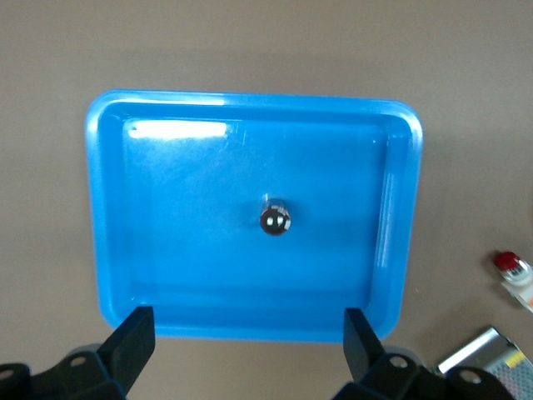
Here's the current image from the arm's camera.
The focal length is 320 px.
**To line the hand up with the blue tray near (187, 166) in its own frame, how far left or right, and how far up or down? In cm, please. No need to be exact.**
left: 8 centimeters / up: 9 centimeters

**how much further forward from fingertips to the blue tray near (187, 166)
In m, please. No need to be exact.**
0.19 meters

